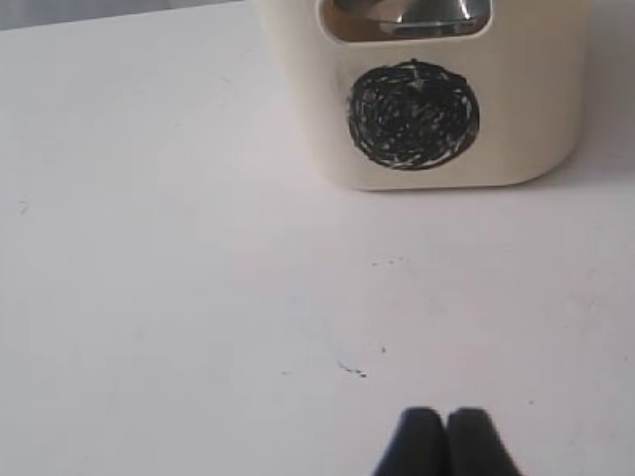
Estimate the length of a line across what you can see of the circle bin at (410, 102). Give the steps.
Real size ≈ 15.5 cm
Edges: (275, 50), (584, 50)
Apparent size = 584 - 275 = 309 px
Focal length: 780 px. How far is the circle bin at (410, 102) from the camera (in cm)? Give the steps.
Distance = focal length * real size / apparent size = 780 * 15.5 / 309 = 39.1 cm
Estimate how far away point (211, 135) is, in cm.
51.1
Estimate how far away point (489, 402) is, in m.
0.310
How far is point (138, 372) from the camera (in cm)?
34.6
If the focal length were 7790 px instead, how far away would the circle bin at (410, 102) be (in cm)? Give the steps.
Distance = focal length * real size / apparent size = 7790 * 15.5 / 309 = 390.8 cm
